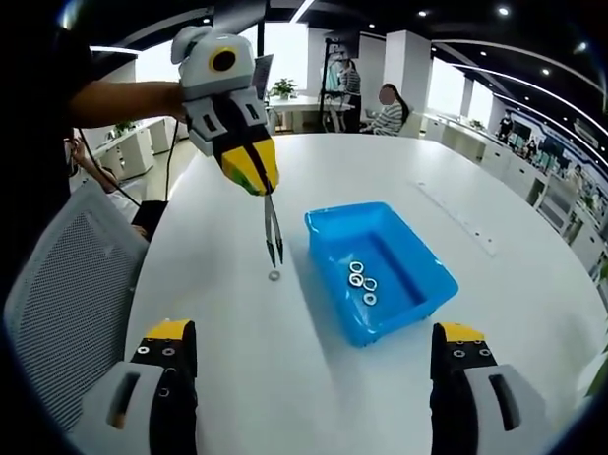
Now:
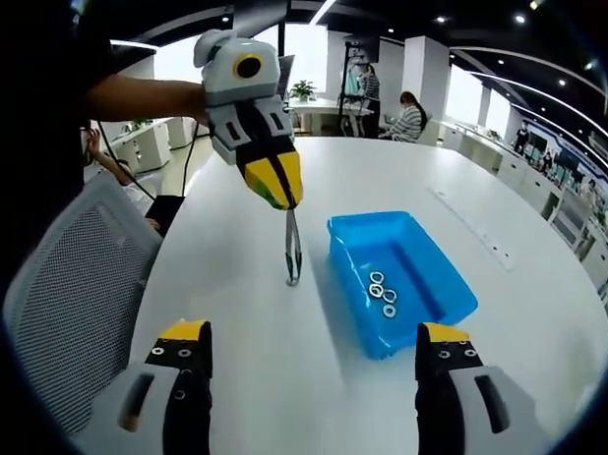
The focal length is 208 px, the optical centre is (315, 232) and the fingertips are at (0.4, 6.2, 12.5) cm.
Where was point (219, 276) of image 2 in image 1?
[204, 279]
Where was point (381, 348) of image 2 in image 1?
[364, 335]
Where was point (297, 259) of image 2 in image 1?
[279, 245]
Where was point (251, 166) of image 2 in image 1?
[227, 155]
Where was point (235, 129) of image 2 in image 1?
[212, 121]
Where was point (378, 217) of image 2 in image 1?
[356, 209]
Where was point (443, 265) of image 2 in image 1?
[422, 253]
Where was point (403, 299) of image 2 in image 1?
[384, 286]
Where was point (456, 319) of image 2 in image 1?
[437, 304]
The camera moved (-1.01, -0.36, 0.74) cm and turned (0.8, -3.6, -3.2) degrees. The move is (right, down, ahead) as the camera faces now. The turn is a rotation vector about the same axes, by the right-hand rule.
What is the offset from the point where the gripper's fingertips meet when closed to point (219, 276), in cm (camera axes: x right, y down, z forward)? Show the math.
Match in image 1: (204, 279)
Lens distortion: too large to triangulate
Depth ≈ 23.8 cm
Right of the camera ≈ -12.0 cm
Down from the camera ≈ 5.5 cm
From the fingertips = (right, down, depth) - fingertips = (-12.0, 5.5, 23.8) - (0.4, 6.2, 12.5) = (-12.4, -0.7, 11.3) cm
Between the fingers? no
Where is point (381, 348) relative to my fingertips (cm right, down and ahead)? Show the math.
Match in image 1: (364, 335)
Lens distortion: too large to triangulate
Depth ≈ 14.0 cm
Right of the camera ≈ 5.2 cm
Down from the camera ≈ 9.1 cm
From the fingertips = (right, down, depth) - fingertips = (5.2, 9.1, 14.0) - (0.4, 6.2, 12.5) = (4.8, 2.9, 1.5) cm
Between the fingers? no
